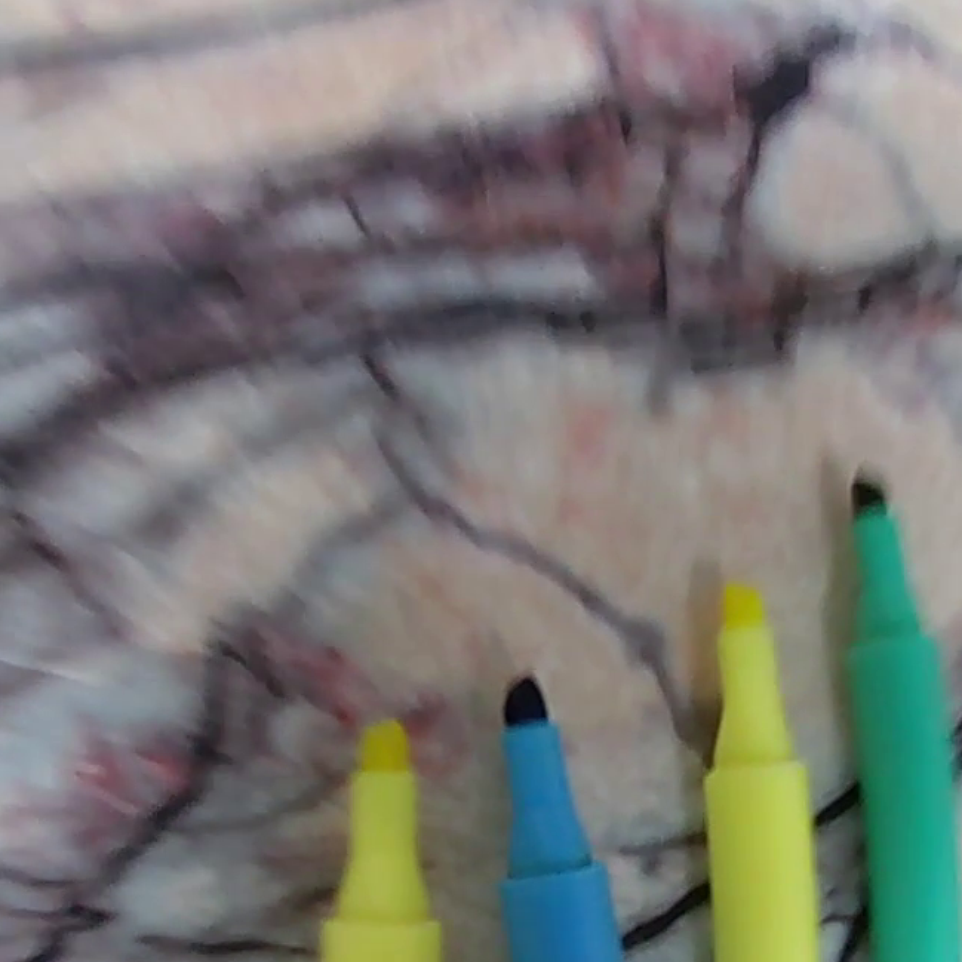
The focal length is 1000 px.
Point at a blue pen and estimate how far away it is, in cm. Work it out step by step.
Position in the image: (558, 904)
Edges: (507, 934), (614, 918)
Size in pixels = sqrt((614 - 507)**2 + (934 - 918)**2) = 108 px
Real size ~ 1.4 cm
Distance from the camera = focal length * real size / size in pixels = 1000 * 1.4 / 108 = 13.0 cm
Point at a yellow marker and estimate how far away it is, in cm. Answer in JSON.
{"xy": [762, 872], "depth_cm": 12.4}
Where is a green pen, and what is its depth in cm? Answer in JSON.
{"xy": [907, 756], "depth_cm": 12.9}
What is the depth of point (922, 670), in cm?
13.0
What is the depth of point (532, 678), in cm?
13.6
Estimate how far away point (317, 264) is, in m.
0.151
